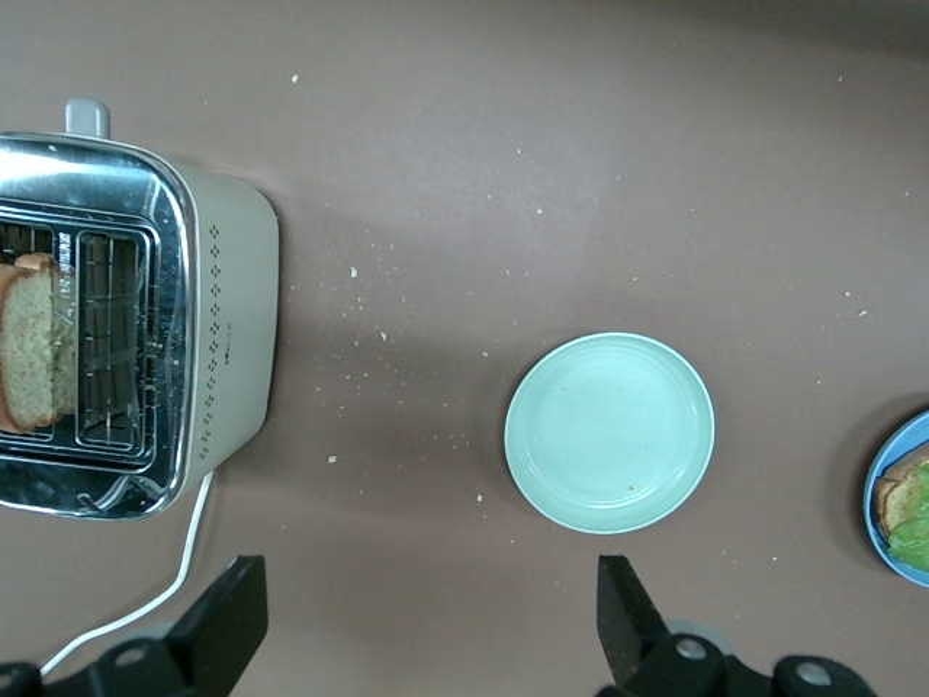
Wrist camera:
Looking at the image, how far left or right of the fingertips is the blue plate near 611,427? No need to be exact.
right 149 millimetres
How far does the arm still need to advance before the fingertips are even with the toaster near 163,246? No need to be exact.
approximately 189 millimetres
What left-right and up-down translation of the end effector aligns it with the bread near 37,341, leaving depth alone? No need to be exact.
left 251 millimetres and up 55 millimetres
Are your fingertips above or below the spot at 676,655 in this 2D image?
above
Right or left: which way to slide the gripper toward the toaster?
left
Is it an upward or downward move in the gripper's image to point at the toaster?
up
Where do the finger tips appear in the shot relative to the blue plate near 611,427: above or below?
below
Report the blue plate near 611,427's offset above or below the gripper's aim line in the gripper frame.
down 42 millimetres
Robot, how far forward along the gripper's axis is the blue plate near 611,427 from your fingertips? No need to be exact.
approximately 382 millimetres
